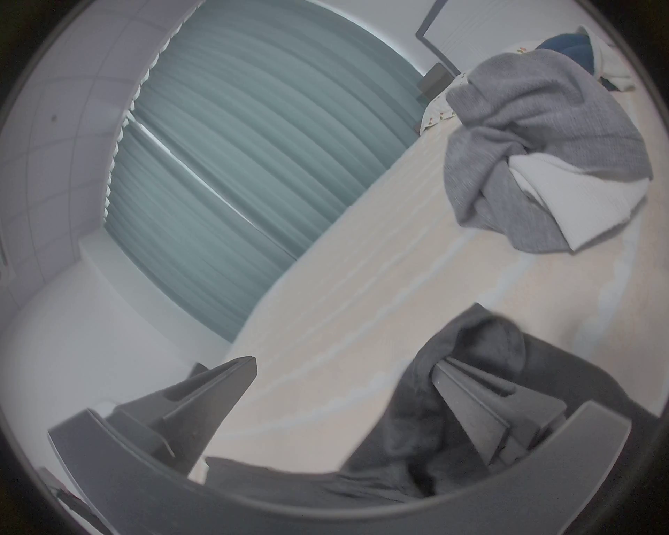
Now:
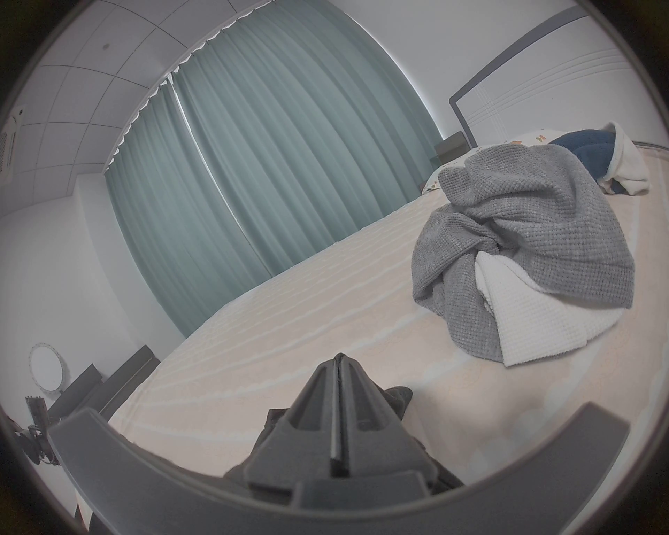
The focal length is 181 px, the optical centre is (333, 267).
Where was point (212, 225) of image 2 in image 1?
[223, 231]
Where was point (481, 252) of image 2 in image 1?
[512, 156]
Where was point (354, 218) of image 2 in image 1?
[359, 180]
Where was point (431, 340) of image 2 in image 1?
[492, 252]
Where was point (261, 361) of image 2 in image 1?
[319, 332]
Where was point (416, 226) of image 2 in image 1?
[429, 164]
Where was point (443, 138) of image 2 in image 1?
[423, 74]
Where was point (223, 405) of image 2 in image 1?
[295, 386]
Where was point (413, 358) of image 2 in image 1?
[481, 273]
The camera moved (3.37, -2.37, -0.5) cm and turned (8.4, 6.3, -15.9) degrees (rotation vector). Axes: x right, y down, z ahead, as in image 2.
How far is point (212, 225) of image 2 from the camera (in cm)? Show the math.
Same point in image 1: (223, 231)
Lens distortion: too large to triangulate
Estimated depth ≈ 135.8 cm
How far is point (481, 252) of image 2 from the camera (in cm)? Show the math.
Same point in image 1: (512, 156)
Lens distortion: too large to triangulate
Estimated depth ≈ 13.9 cm
